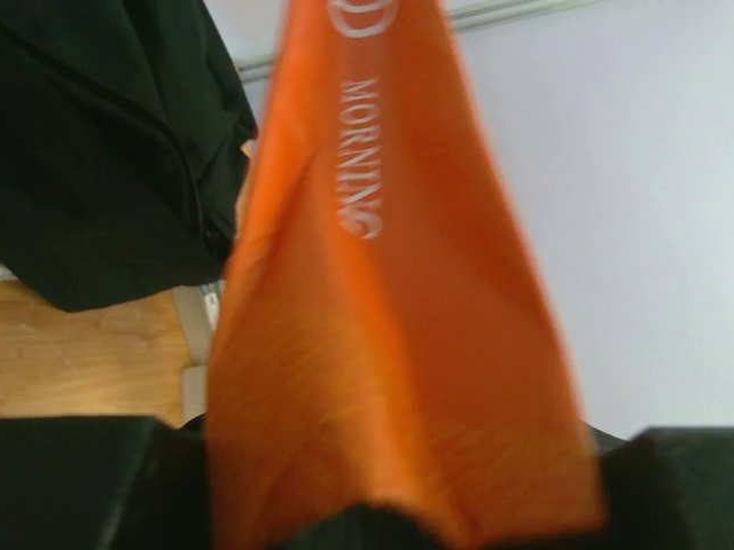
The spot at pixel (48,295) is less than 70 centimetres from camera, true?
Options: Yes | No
Yes
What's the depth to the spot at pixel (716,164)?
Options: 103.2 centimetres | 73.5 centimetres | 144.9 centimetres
73.5 centimetres
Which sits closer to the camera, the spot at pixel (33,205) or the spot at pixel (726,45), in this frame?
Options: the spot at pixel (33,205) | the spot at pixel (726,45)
the spot at pixel (33,205)
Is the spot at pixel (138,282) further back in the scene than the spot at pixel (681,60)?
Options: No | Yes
No
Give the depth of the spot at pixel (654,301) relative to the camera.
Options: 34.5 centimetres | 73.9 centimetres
73.9 centimetres
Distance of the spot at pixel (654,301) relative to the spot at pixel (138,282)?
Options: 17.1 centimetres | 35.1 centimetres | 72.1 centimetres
72.1 centimetres
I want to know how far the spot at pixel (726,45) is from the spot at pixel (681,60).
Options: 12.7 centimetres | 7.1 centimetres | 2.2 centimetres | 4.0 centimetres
7.1 centimetres
